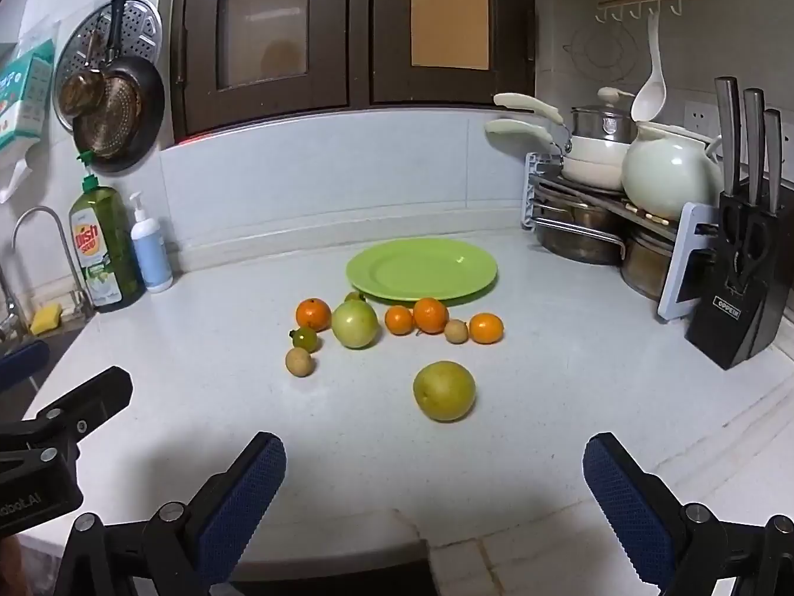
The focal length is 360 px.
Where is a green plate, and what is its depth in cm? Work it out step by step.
Location: (415, 268)
Opposite edges: (347, 272), (497, 267)
Size in the image = √((497 − 347)² + (272 − 267)²) = 150 px
True size ≈ 21.8 cm
Depth = focal length × true size / size in the image = 360 × 21.8 / 150 = 52.3 cm
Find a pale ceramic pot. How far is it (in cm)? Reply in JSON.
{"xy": [670, 166], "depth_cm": 35.6}
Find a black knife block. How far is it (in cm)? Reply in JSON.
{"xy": [735, 321], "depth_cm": 31.6}
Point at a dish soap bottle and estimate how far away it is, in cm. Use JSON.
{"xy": [146, 233], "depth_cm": 45.3}
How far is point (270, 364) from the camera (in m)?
0.36
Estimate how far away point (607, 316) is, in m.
0.44
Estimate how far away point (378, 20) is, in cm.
50.3
